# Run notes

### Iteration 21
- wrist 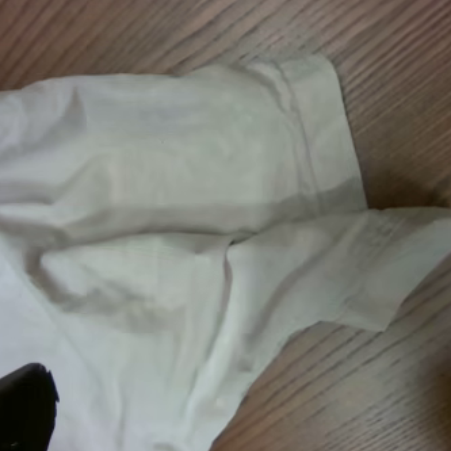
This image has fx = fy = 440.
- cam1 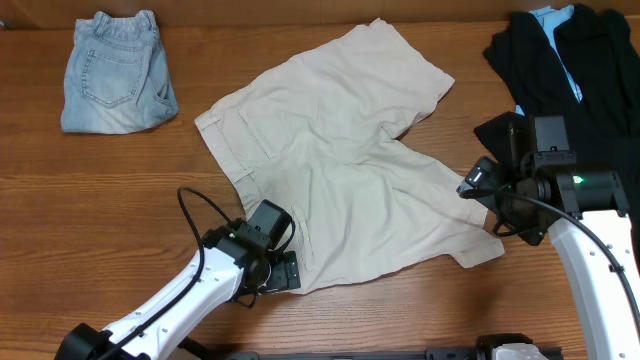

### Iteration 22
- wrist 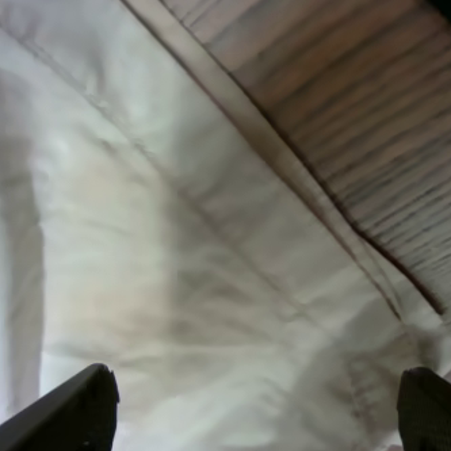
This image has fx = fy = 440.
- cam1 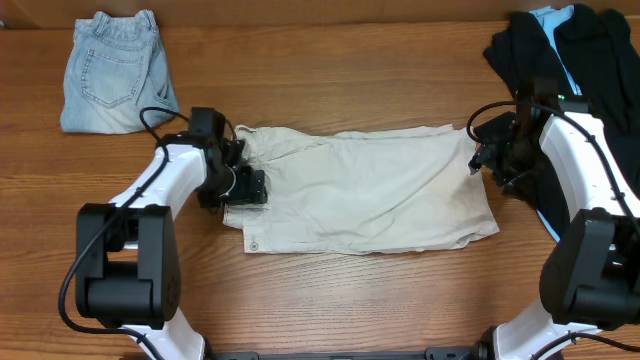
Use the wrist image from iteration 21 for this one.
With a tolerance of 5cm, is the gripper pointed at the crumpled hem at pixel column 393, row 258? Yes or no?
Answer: no
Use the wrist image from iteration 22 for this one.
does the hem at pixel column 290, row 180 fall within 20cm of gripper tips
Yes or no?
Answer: yes
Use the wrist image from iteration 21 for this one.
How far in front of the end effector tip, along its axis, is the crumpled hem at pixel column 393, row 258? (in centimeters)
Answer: 16.2cm in the pointing direction.
